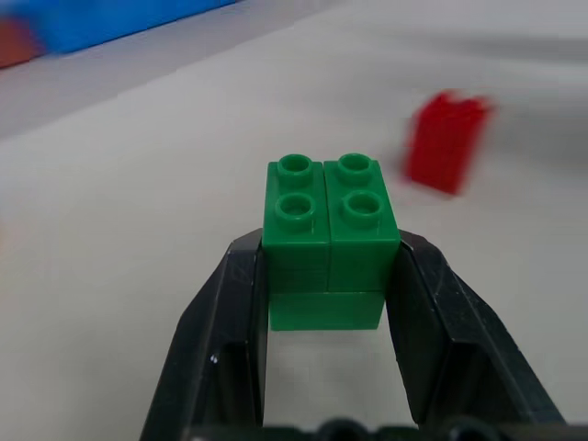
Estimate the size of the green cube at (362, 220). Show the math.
Physical span ≈ 3.6 cm
Edge pixels: (360, 154), (365, 290)
Span in pixels = √((365 − 360)² + (290 − 154)²) = 136 px
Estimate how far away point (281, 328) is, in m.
0.096
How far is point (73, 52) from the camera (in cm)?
43.1
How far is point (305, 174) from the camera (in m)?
0.092
